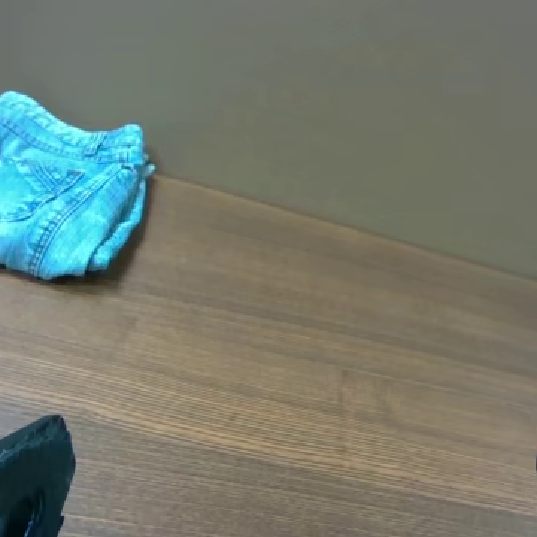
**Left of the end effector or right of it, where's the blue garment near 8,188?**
Looks like left.

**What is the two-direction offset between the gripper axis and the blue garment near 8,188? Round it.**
You'd move 10 inches left and 2 inches down.

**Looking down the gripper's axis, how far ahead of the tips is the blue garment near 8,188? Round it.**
About 13 inches.

